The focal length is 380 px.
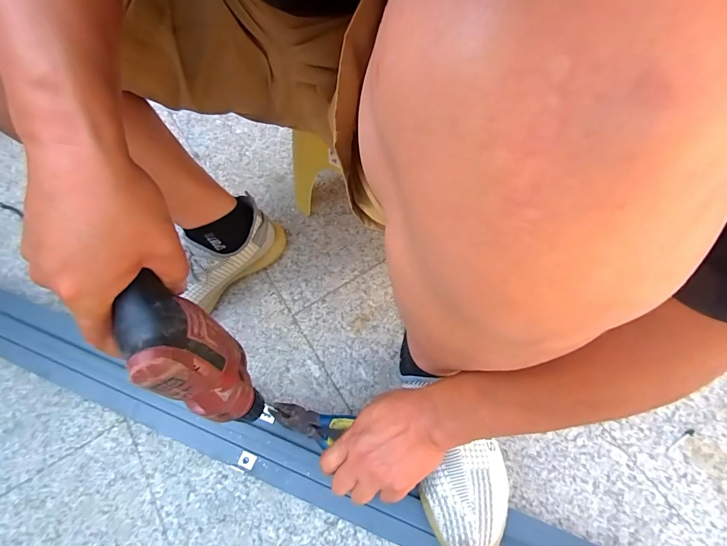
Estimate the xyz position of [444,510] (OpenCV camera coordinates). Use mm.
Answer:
(91, 266, 423)

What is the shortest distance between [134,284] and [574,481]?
602 mm

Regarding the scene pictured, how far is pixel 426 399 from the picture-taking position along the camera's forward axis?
38.5 centimetres

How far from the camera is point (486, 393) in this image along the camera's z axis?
31.2 centimetres

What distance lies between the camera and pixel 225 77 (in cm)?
39.6

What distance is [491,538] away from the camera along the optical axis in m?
0.412

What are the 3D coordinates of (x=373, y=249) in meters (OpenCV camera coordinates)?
(0.019, -0.045, 0.702)

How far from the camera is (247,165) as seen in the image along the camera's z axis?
2.648 feet

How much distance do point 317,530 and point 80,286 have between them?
45.4 cm

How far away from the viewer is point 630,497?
52.0 centimetres

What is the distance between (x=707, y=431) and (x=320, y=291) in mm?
627

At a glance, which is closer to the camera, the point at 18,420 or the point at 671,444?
the point at 671,444

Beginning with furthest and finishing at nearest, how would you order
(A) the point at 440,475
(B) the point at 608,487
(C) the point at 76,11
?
(B) the point at 608,487, (A) the point at 440,475, (C) the point at 76,11

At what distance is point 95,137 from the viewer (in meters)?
0.230

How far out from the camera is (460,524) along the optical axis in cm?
41.4

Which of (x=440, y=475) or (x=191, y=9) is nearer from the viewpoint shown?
(x=191, y=9)

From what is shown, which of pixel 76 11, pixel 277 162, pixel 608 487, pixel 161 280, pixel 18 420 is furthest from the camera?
pixel 277 162

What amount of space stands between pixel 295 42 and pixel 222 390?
32.7cm

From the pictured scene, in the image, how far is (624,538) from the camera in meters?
0.500

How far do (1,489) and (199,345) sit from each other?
1.821 ft

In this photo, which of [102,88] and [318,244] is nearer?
[102,88]

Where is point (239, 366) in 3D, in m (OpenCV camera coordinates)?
(-0.122, 0.092, 0.370)

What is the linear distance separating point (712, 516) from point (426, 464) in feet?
1.440
